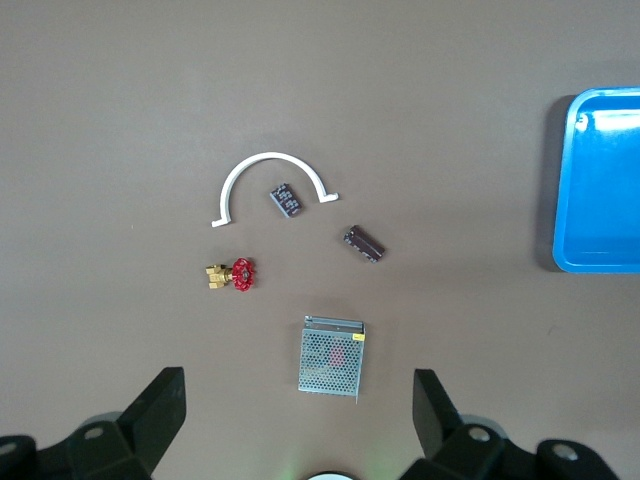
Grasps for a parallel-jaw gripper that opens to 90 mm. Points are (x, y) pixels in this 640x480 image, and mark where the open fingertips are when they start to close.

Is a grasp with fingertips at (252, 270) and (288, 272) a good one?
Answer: No

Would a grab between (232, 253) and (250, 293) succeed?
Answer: Yes

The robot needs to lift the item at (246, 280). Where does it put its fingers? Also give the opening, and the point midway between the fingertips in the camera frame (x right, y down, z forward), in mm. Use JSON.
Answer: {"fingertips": [[227, 272], [263, 273]], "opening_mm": 58, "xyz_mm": [-125, 46, 622]}

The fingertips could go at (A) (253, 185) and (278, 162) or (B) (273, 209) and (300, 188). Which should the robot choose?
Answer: B

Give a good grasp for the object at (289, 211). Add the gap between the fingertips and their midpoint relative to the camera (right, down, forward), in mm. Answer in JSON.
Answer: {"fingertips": [[275, 208], [299, 190]], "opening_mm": 48, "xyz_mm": [-56, -69, 605]}

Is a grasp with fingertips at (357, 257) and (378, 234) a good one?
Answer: Yes

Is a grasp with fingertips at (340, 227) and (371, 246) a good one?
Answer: No

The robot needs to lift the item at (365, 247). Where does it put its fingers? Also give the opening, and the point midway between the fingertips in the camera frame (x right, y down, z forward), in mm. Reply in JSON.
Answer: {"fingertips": [[355, 254], [373, 231]], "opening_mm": 45, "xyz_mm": [65, -2, 612]}

